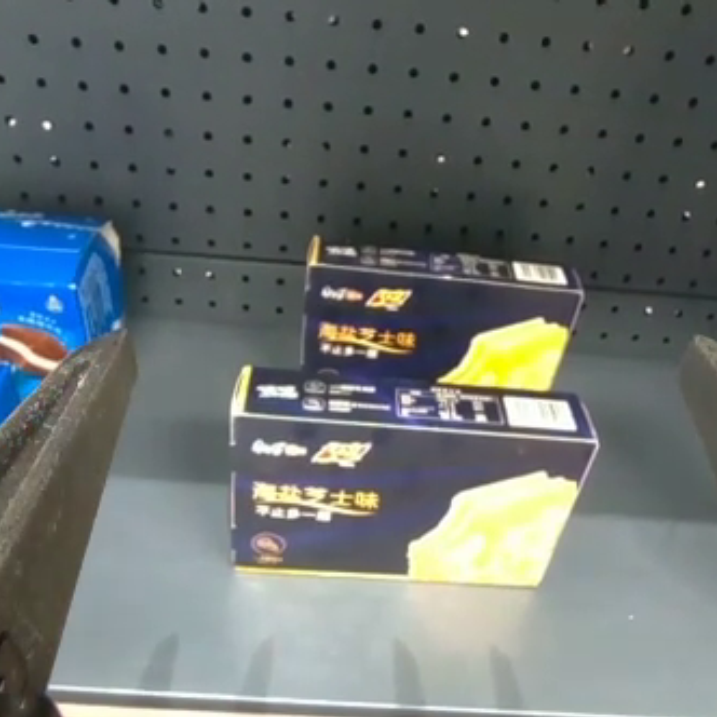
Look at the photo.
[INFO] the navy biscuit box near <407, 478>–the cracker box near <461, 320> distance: 13 centimetres
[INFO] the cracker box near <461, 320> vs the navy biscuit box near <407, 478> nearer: the navy biscuit box
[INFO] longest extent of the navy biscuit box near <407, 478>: 16 centimetres
